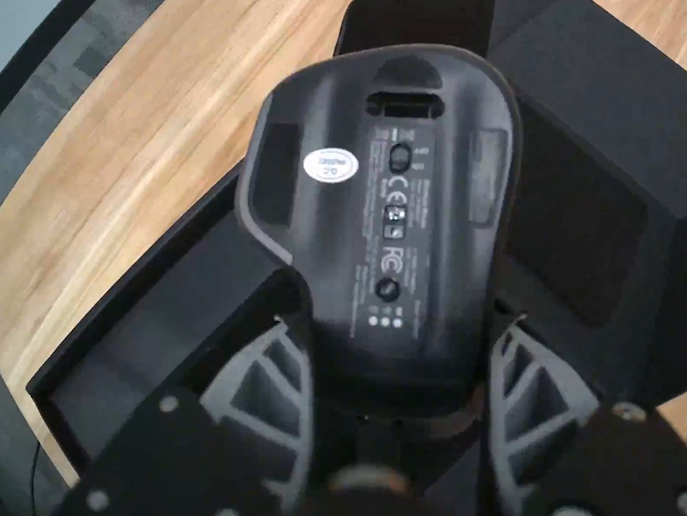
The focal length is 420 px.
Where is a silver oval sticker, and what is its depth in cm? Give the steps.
Position in the image: (328, 164)
Edges: (303, 165), (358, 165)
Apparent size = 358 − 303 = 55 px
True size ≈ 1.5 cm
Distance from the camera = focal length × true size ÷ apparent size = 420 × 1.5 ÷ 55 = 11.5 cm
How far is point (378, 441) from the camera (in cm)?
10.0
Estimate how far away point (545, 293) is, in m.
0.200
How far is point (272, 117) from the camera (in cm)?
11.9
